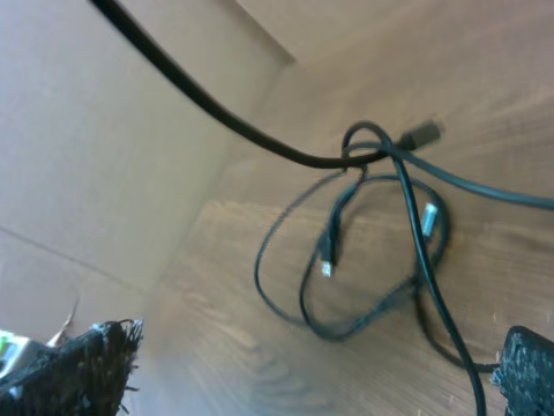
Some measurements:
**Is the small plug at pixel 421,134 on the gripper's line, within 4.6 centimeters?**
no

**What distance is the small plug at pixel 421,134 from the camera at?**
around 37.3 centimeters

